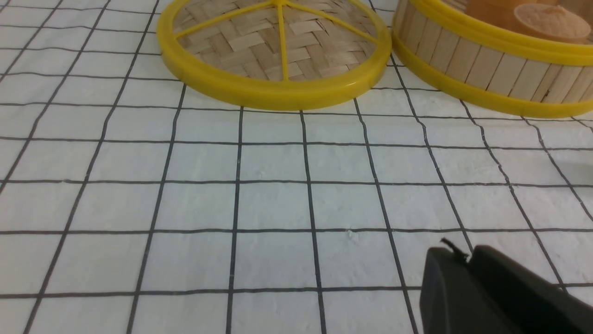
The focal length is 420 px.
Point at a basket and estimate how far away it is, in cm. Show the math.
Pixel: (520, 74)
Edge pixels: (478, 104), (504, 29)
Size in the image = √((504 − 478)² + (104 − 29)²) = 79 px
Physical size ≈ 6.6 cm
Distance = focal length × physical size ÷ size in the image = 420 × 6.6 ÷ 79 = 35.1 cm
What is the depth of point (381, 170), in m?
0.302
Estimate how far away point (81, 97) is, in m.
0.331
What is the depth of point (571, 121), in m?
0.368
